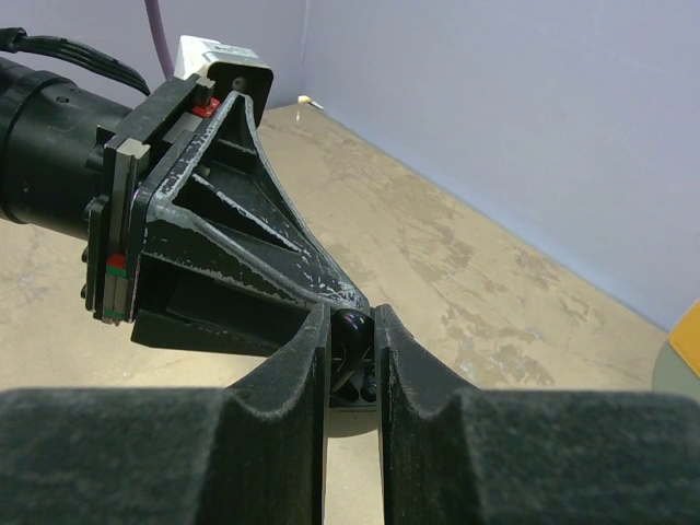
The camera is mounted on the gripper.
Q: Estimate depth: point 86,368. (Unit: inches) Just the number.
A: 13.7
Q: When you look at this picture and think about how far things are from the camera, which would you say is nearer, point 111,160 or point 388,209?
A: point 111,160
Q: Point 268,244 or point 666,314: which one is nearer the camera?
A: point 268,244
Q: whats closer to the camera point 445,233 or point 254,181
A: point 254,181
